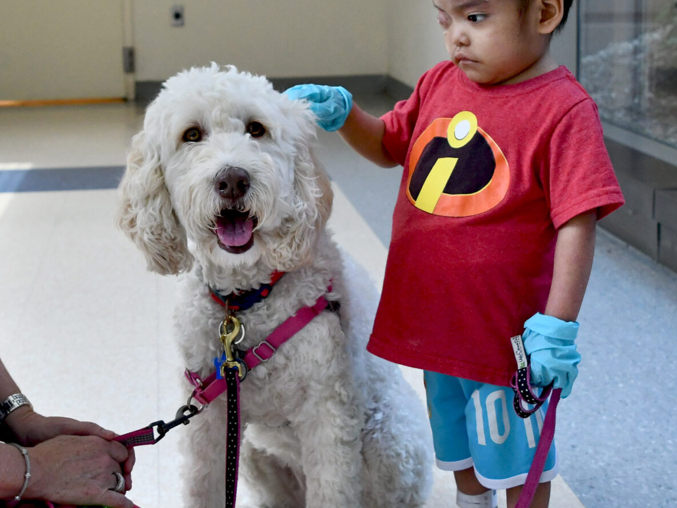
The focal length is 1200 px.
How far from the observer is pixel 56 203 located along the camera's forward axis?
491 centimetres

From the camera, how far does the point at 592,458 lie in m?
2.32

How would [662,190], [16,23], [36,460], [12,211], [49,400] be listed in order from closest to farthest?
[36,460] → [49,400] → [662,190] → [12,211] → [16,23]

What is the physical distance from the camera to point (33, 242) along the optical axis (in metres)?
4.21

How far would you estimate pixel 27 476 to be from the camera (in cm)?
149

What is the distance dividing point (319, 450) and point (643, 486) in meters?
0.72

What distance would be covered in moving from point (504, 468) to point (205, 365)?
0.47 m

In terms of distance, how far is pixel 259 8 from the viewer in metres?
8.72

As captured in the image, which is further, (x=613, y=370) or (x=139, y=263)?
(x=139, y=263)

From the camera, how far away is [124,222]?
5.69 feet

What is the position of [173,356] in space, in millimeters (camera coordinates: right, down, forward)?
(-398, 248, 2917)

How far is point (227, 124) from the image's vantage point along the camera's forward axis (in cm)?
165

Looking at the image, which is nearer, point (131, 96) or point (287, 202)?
point (287, 202)

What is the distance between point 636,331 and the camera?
10.0ft

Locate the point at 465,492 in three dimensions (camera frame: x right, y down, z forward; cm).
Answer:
(20, 38, 191)

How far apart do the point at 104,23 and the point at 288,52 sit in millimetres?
1328

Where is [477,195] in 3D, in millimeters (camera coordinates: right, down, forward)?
(201, -84, 1737)

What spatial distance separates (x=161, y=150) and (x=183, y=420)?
392 mm

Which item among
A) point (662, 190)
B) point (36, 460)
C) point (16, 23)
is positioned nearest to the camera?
point (36, 460)

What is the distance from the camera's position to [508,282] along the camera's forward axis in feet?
5.65

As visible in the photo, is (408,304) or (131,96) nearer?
(408,304)

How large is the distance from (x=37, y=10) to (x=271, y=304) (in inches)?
288

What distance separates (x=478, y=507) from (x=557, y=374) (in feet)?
1.33
